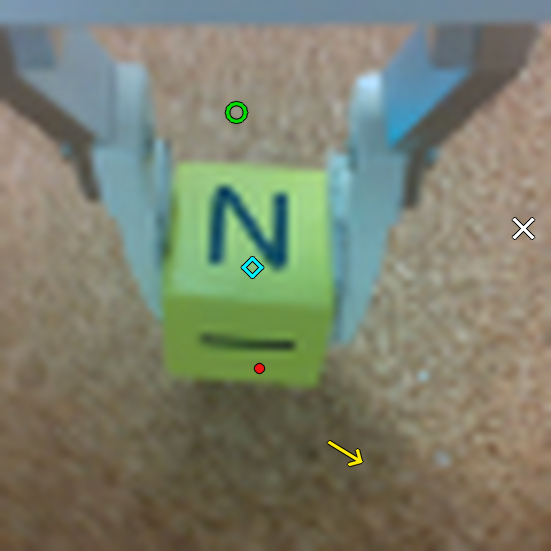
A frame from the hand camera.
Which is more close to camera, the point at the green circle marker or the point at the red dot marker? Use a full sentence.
Looking at the point at the green circle marker and the point at the red dot marker, the camera sits closer to the point at the red dot marker.

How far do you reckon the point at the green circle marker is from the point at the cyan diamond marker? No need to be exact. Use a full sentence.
A string stretched from the point at the green circle marker to the point at the cyan diamond marker would measure 12 centimetres.

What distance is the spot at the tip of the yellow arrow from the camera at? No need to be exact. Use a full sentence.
The depth at the spot at the tip of the yellow arrow is 20 centimetres.

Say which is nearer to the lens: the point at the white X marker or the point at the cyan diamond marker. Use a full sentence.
In the depth comparison of the point at the white X marker and the point at the cyan diamond marker, the closer one is the point at the cyan diamond marker.

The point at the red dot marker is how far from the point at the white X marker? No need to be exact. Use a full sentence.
The distance of the point at the white X marker from the point at the red dot marker is about 10 centimetres.

